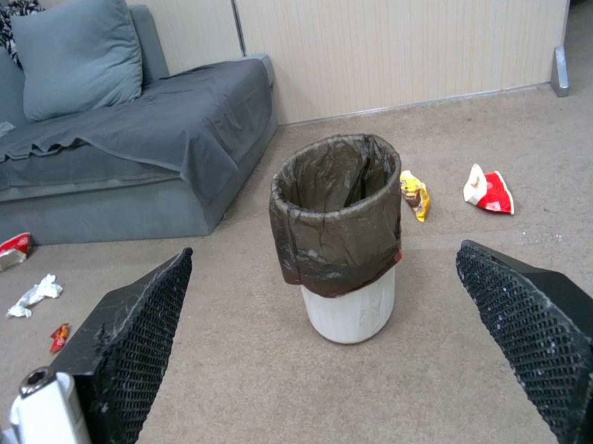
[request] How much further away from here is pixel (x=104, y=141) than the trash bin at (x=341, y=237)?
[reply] 514 mm
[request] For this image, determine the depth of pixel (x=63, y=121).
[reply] 1401 mm
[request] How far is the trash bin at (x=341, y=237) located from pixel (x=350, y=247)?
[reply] 23 mm
